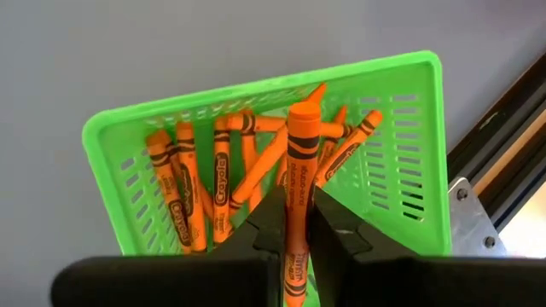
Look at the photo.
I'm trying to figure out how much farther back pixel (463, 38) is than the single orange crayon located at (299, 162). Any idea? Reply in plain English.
Subtracting the depth of the single orange crayon located at (299, 162) from that of pixel (463, 38) gives 11.9 centimetres.
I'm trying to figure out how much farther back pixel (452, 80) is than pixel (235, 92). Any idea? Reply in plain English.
Subtracting the depth of pixel (235, 92) from that of pixel (452, 80) gives 9.8 centimetres.
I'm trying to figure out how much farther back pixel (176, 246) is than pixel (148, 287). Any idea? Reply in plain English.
Subtracting the depth of pixel (148, 287) from that of pixel (176, 246) gives 11.2 centimetres.
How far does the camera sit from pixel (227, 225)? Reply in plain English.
From the look of it, pixel (227, 225) is 14.8 centimetres from the camera.
